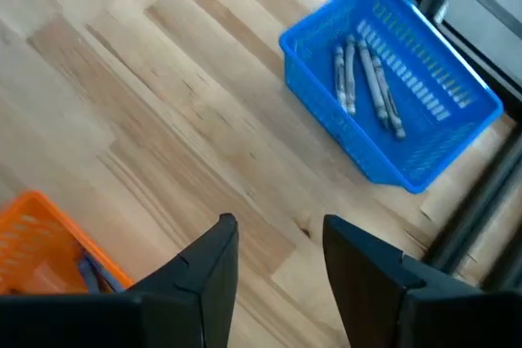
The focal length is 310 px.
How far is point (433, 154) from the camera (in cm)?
25.2
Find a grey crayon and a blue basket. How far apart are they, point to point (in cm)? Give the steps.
Grey crayon: pixel (364, 56), depth ≈ 29.1 cm
Blue basket: pixel (449, 105), depth ≈ 27.6 cm
Gap across the image ≈ 8.5 cm
Depth gap = 29.1 - 27.6 = 1.5 cm
Total distance = sqrt(gap across the image^2 + depth gap^2) = sqrt(8.5^2 + 1.5^2) = 8.6 cm
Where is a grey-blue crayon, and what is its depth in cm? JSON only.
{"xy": [350, 44], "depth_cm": 29.2}
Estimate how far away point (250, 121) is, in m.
0.275
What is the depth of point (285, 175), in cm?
27.0
